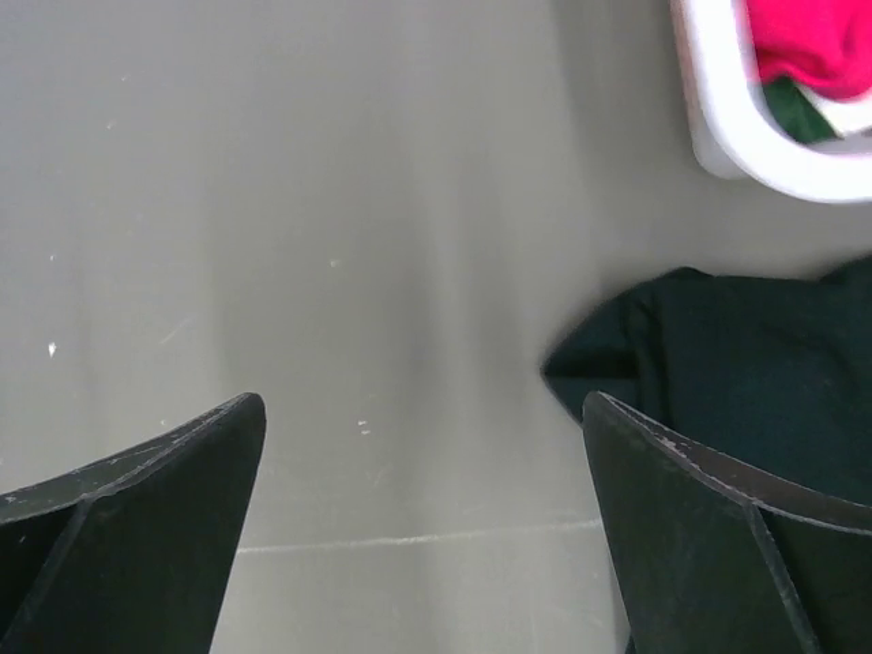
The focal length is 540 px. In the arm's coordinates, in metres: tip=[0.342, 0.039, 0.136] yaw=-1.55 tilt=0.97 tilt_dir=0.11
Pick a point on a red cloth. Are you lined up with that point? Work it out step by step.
Red cloth: at (815, 41)
Where the gripper would land if lowered straight down: (457, 394)
Offset right in the image: about 0.130 m
Offset up in the image: about 0.121 m
Image right, in the arm's axes = (cos(yaw), sin(yaw)) = (cos(-1.55), sin(-1.55)) = (0.021, -1.000)
Image up, in the arm's axes = (-sin(yaw), cos(yaw)) = (1.000, 0.021)
Move = offset right * image right + offset up * image up = 0.130 * (0.021, -1.000) + 0.121 * (1.000, 0.021) = (0.124, -0.127) m
Target = tip + move = (0.342, 0.039) + (0.124, -0.127) = (0.466, -0.088) m
Length of the move = sqrt(0.124^2 + (-0.127)^2) = 0.177 m
Lined up (within 0.02 m)? 0.177 >= 0.02, so no
